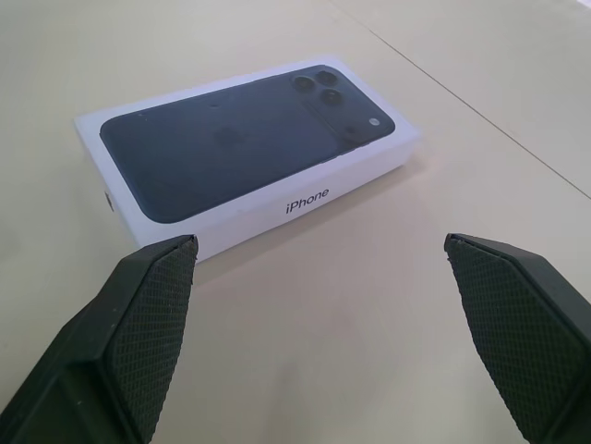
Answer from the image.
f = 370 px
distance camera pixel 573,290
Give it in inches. The camera sees pixel 573,290 at a depth of 2.6 inches.
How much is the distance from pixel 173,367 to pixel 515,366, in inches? The estimated distance from pixel 515,366 to pixel 173,367 is 2.7 inches.
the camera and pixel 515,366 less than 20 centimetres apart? yes
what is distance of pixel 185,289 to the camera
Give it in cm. The depth of pixel 185,289 is 9.1 centimetres.
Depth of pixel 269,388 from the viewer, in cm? Seen from the camera, pixel 269,388 lies at a depth of 14.3 centimetres.
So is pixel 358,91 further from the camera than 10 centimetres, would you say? yes
